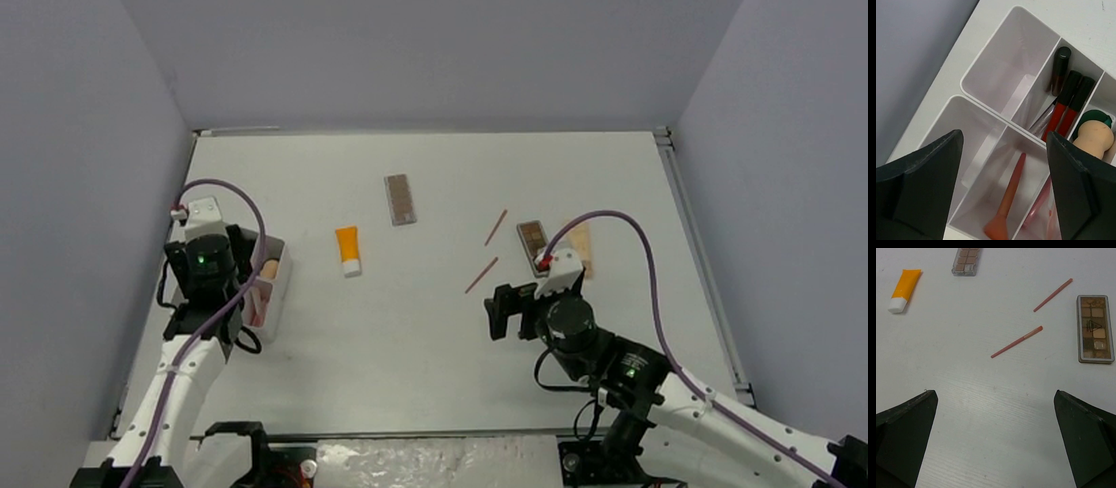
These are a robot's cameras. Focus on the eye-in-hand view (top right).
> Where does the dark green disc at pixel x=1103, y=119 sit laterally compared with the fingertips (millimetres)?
Estimate: 112 millimetres to the right.
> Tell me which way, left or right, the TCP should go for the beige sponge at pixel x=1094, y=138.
The beige sponge at pixel x=1094, y=138? right.
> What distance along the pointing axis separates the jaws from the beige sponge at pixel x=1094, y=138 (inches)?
Something like 1.4 inches.
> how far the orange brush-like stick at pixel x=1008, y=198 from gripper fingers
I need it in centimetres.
About 11.6 centimetres from the orange brush-like stick at pixel x=1008, y=198.
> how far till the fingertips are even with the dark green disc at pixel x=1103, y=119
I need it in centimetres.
Around 7.1 centimetres to go.
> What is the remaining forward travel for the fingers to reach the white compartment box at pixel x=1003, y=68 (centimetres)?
10.3 centimetres more.
